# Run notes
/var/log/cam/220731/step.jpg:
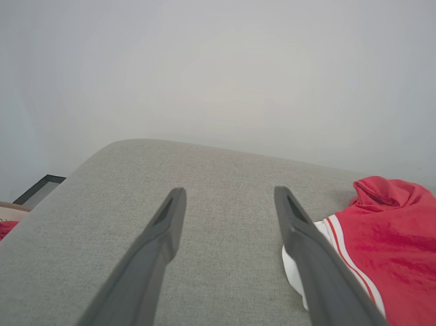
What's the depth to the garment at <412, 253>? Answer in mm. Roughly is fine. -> 249 mm, roughly.
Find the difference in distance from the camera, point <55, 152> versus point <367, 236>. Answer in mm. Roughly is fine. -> Point <55, 152> sits 528 mm further back.
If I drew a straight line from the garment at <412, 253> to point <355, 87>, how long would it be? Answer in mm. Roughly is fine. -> My estimate is 443 mm.
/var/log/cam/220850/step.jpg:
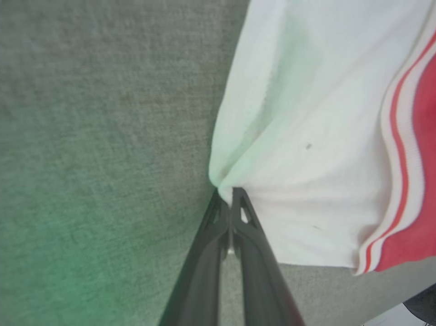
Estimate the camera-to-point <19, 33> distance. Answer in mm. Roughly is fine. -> It's 57 mm away.
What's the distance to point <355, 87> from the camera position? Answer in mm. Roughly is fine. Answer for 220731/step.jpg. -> Depth: 546 mm.
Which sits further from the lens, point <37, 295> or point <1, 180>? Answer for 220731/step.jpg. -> Point <1, 180>.
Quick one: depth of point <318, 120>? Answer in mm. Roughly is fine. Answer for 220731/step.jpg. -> Depth: 609 mm.
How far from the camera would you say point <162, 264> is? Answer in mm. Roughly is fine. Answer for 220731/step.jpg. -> It's roughly 73 mm from the lens.
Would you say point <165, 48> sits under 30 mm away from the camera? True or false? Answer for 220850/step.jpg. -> False
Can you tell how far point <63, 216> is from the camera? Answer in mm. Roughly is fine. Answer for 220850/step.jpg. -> 75 mm.
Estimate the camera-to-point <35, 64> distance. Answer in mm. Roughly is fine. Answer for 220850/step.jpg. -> I'd estimate 60 mm.
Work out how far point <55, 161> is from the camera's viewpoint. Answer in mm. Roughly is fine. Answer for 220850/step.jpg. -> Roughly 69 mm from the viewpoint.
